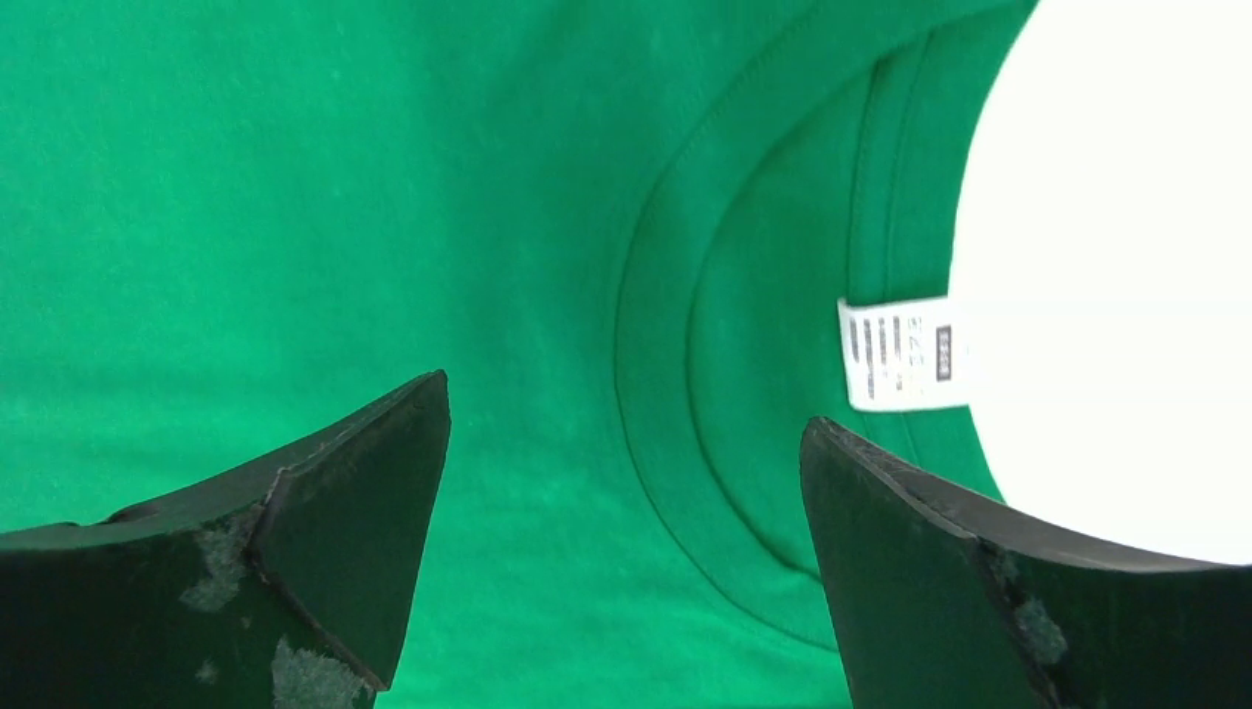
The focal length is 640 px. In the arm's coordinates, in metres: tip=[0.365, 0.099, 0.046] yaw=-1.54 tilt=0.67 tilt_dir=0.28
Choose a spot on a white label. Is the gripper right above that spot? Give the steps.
White label: pixel (901, 355)
Where the gripper would land: (641, 389)
Error right in the picture ~ 0.068 m
Error up in the picture ~ 0.014 m
Picture right, in the arm's axes = (cos(yaw), sin(yaw)) = (cos(-1.54), sin(-1.54)) = (0.031, -1.000)
Picture up, in the arm's axes = (-sin(yaw), cos(yaw)) = (1.000, 0.031)
Move = error right * picture right + error up * picture up = 0.068 * (0.031, -1.000) + 0.014 * (1.000, 0.031) = (0.016, -0.068) m
New position = tip + move = (0.365, 0.099) + (0.016, -0.068) = (0.381, 0.031) m
Distance to move = sqrt(0.016**2 + (-0.068)**2) = 0.070 m
Lined up (within 0.02 m)? 0.070 >= 0.02, so no
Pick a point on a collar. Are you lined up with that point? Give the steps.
Collar: pixel (654, 325)
Where the gripper would land: (641, 389)
Error right in the picture ~ 0.004 m
Error up in the picture ~ 0.019 m
Picture right, in the arm's axes = (cos(yaw), sin(yaw)) = (cos(-1.54), sin(-1.54)) = (0.031, -1.000)
Picture up, in the arm's axes = (-sin(yaw), cos(yaw)) = (1.000, 0.031)
Move = error right * picture right + error up * picture up = 0.004 * (0.031, -1.000) + 0.019 * (1.000, 0.031) = (0.019, -0.003) m
New position = tip + move = (0.365, 0.099) + (0.019, -0.003) = (0.384, 0.096) m
Distance to move = sqrt(0.019**2 + (-0.003)**2) = 0.019 m
Lined up (within 0.02 m)? 0.019 < 0.02, so yes
